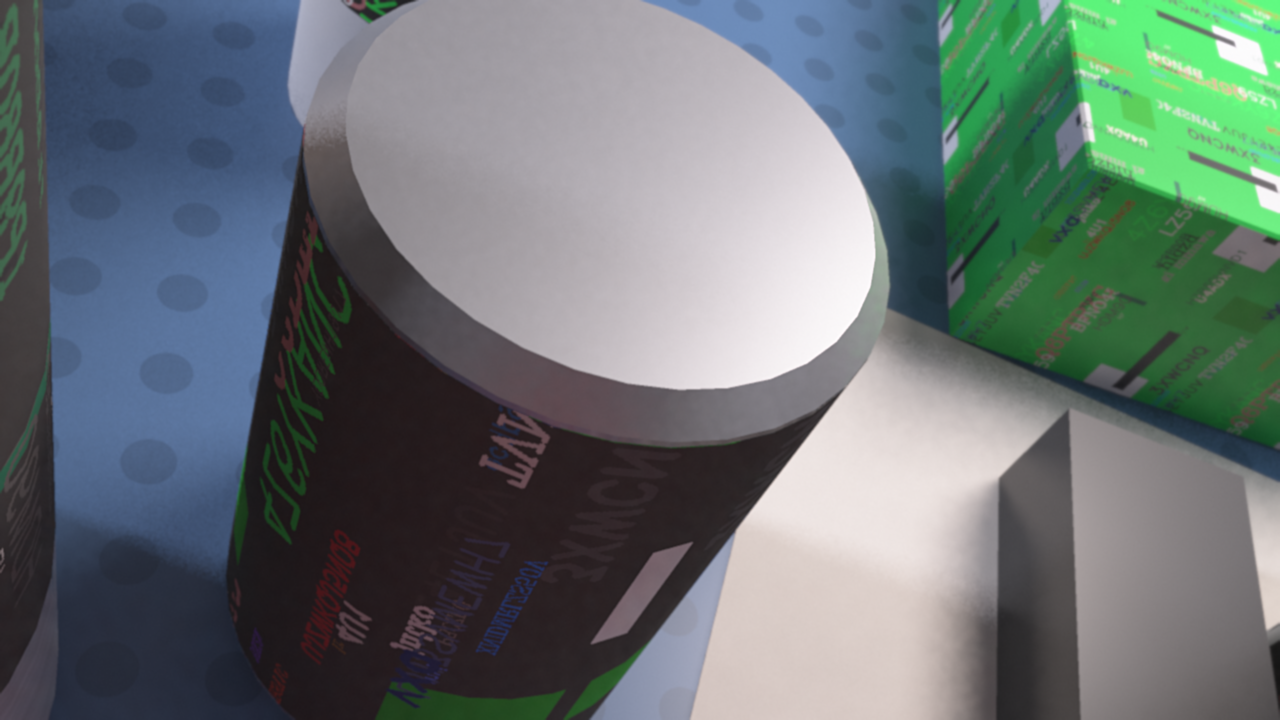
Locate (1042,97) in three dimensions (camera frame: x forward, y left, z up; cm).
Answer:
(31.3, -9.8, 6.4)

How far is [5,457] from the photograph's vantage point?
5.11 inches

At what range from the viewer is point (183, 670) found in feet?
0.695

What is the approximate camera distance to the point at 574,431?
0.134 metres

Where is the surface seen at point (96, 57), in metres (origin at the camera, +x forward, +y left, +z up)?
(0.286, 0.120, 0.067)

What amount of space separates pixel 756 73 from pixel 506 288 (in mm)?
57

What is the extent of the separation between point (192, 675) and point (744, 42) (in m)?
0.237

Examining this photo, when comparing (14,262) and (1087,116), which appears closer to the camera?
(14,262)

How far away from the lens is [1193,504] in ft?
0.893

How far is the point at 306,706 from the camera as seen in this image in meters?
0.202

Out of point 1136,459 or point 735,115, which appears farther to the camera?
point 1136,459

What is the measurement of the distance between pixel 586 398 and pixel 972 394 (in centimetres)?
19.9

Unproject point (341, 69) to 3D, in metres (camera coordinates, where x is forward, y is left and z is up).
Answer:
(0.151, 0.035, 0.034)

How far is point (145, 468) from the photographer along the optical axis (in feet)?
0.758

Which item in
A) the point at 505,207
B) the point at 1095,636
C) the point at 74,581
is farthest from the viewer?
the point at 1095,636

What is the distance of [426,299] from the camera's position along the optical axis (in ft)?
0.437

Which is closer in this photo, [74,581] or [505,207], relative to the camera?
[505,207]

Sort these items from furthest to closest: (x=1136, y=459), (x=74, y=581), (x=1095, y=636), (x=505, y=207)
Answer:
(x=1136, y=459) → (x=1095, y=636) → (x=74, y=581) → (x=505, y=207)

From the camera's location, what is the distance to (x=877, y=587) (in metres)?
0.268

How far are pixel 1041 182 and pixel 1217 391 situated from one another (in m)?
0.076

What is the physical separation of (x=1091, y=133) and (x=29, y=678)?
233 millimetres

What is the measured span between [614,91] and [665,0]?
0.721ft

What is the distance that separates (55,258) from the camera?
0.251 metres
